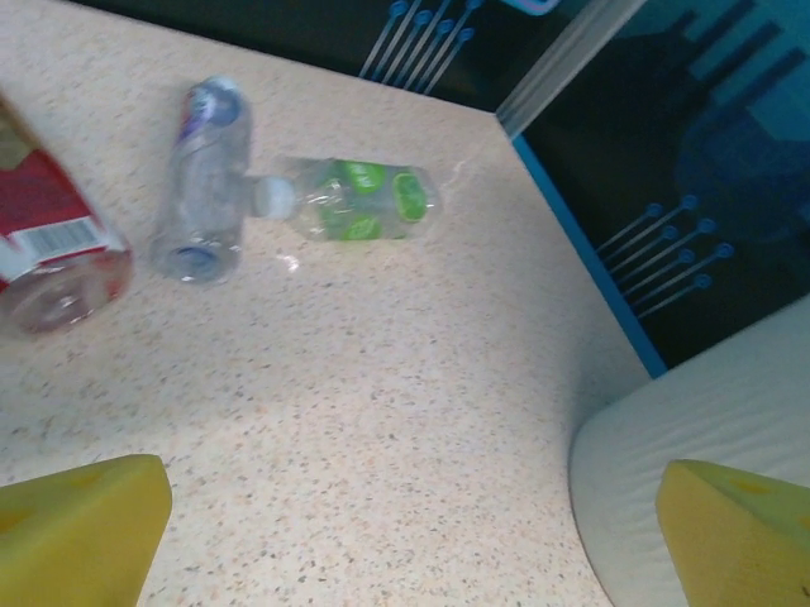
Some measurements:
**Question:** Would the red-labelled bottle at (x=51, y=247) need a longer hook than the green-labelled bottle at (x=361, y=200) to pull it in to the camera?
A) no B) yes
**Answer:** A

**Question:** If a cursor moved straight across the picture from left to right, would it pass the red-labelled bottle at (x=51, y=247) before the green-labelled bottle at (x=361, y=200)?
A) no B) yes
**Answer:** B

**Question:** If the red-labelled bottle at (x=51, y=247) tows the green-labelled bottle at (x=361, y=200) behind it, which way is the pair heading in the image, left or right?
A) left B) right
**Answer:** A

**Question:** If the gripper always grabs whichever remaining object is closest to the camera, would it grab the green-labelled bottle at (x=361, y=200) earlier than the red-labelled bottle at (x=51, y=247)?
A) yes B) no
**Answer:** B

